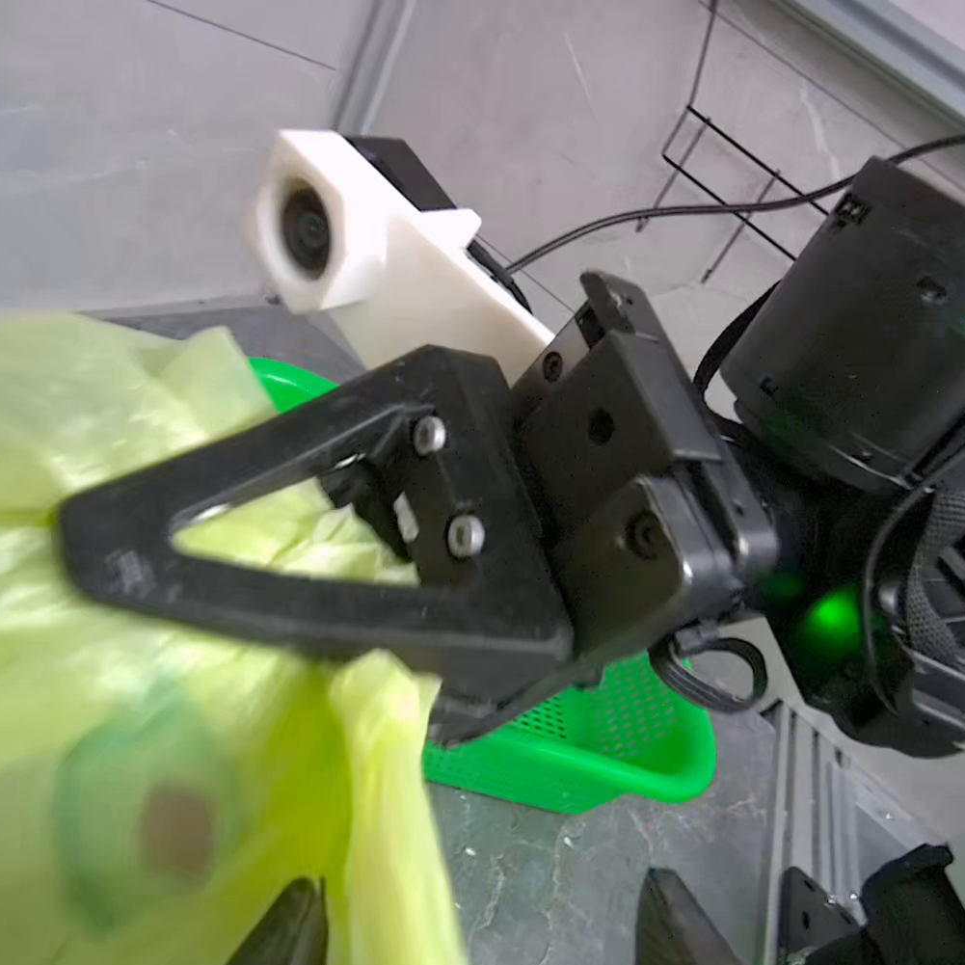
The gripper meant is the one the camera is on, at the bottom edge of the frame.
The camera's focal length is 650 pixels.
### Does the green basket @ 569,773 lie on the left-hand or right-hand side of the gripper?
Right

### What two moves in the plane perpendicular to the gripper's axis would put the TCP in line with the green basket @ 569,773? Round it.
Right 0.05 metres; down 0.19 metres

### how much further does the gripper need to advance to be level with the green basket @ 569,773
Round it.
0.22 metres

